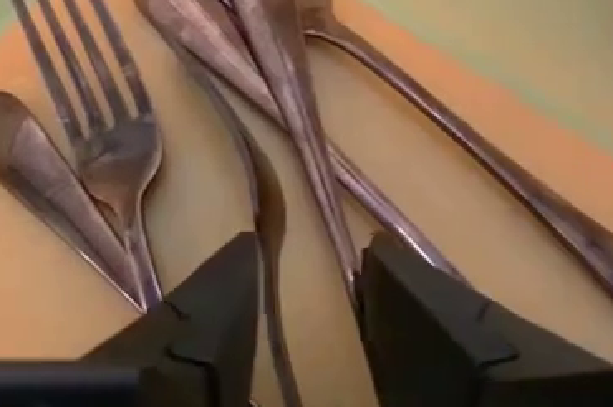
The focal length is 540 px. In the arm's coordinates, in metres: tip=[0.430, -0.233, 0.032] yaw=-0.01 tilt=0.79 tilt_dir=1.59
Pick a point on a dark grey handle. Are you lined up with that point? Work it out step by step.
Dark grey handle: at (274, 253)
Spot straight below the gripper: (305, 279)
Gap right in the image: about -0.007 m
Gap up in the image: about 0.006 m
Image right, in the arm's axes = (cos(yaw), sin(yaw)) = (cos(-0.01), sin(-0.01)) = (1.000, -0.010)
Image up, in the arm's axes = (-sin(yaw), cos(yaw)) = (0.010, 1.000)
Move = gap right * image right + gap up * image up = -0.007 * (1.000, -0.010) + 0.006 * (0.010, 1.000) = (-0.007, 0.006) m
Target = tip + move = (0.430, -0.233) + (-0.007, 0.006) = (0.423, -0.227) m
Length of the move = sqrt((-0.007)^2 + 0.006^2) = 0.009 m
Lined up (within 0.02 m)? 0.009 < 0.02, so yes
